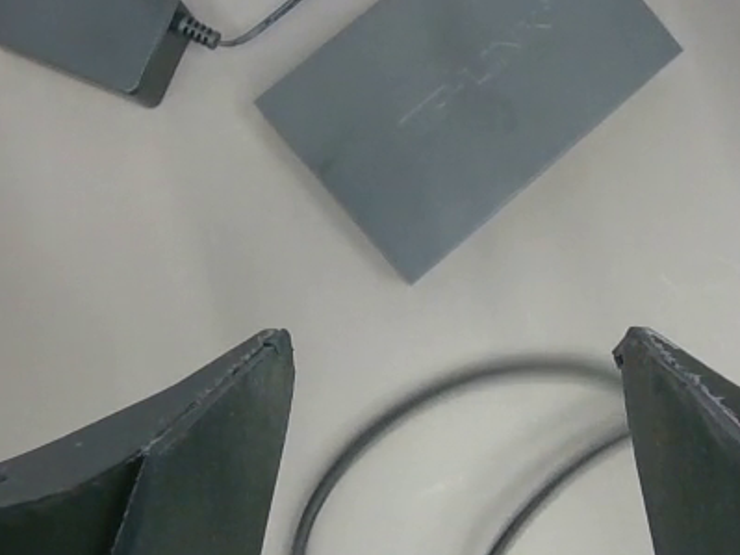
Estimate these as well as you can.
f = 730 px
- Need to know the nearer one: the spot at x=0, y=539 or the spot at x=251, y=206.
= spot at x=0, y=539
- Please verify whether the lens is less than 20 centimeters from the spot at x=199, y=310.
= Nope.
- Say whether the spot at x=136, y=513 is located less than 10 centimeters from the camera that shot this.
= Yep.
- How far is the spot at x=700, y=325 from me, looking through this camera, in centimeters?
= 33
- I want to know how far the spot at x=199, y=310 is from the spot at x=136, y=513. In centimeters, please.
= 25
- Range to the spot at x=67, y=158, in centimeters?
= 33
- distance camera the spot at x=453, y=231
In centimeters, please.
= 30
